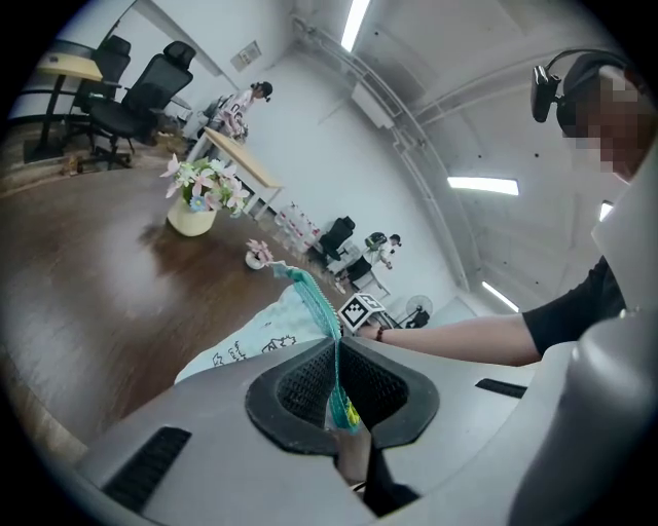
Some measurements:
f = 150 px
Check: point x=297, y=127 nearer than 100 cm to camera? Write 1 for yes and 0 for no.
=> 0
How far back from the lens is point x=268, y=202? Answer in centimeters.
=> I'd estimate 228.7 cm.
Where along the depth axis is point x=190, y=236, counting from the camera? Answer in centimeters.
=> Estimated at 31.6 cm.
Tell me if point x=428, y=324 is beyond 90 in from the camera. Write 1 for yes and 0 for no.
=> 1
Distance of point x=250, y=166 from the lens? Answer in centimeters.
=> The camera is 130.5 cm from point x=250, y=166.
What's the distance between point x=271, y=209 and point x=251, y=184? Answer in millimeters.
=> I get 710 mm.
